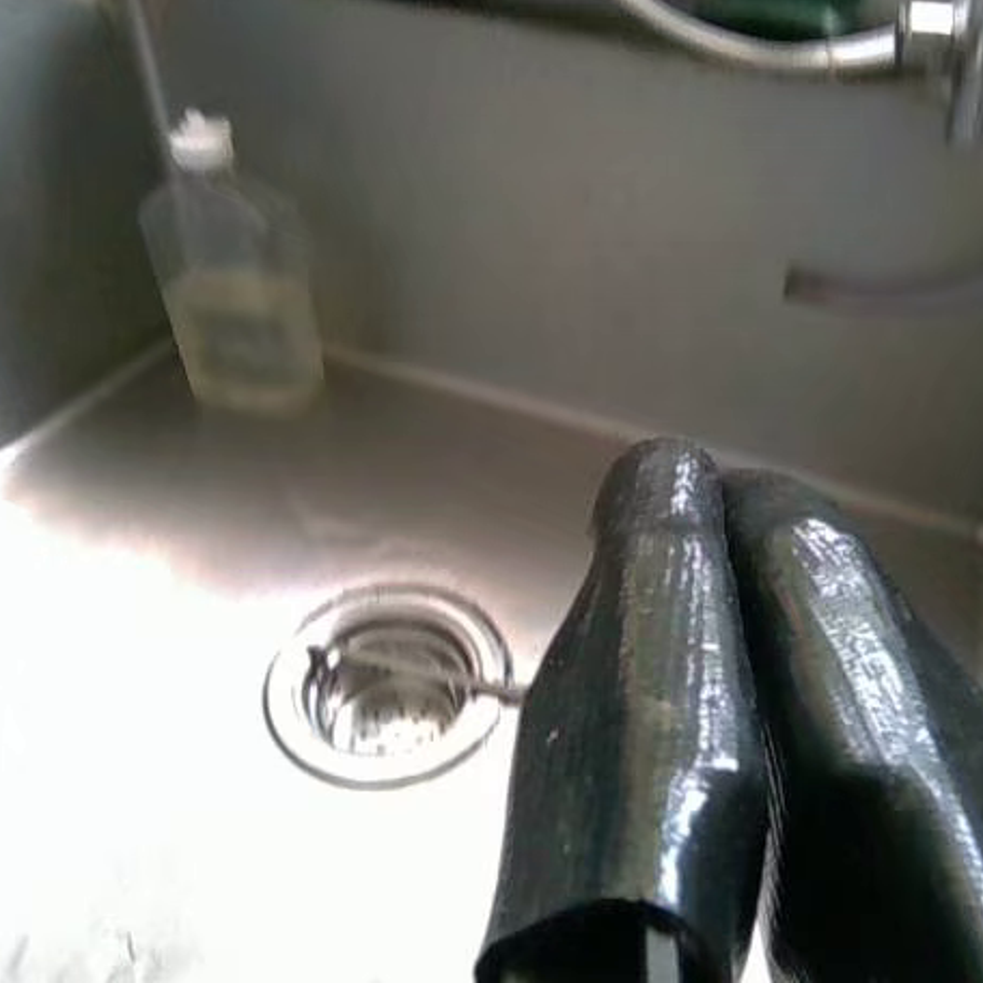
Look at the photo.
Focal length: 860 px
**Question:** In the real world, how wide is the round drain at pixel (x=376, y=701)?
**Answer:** It measures about 10.7 cm.

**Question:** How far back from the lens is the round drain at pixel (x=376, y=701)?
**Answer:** Its depth is about 39.1 cm.

